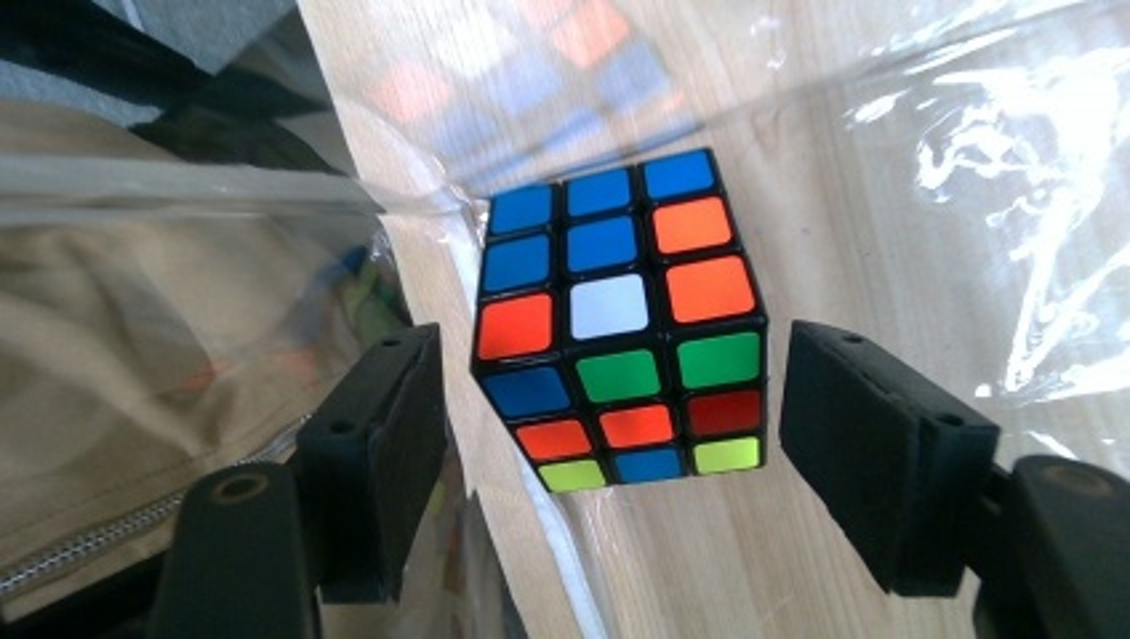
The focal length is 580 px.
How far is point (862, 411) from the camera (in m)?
0.08
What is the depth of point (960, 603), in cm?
17.9
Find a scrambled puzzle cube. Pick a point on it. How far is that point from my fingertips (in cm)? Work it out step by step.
Where the fingertips would meet: pixel (609, 352), depth ≈ 11.2 cm
Scrambled puzzle cube: pixel (619, 320), depth ≈ 11.7 cm
Ahead = object depth − fingertip depth = 11.7 − 11.2 = 0.5 cm
Right of the fingertips ≈ 0.2 cm
Down from the fingertips ≈ -0.6 cm
Distance = √(ahead² + right² + down²) = √(0.5² + 0.2² + (-0.6)²) = 0.8 cm
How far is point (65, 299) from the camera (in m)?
0.19
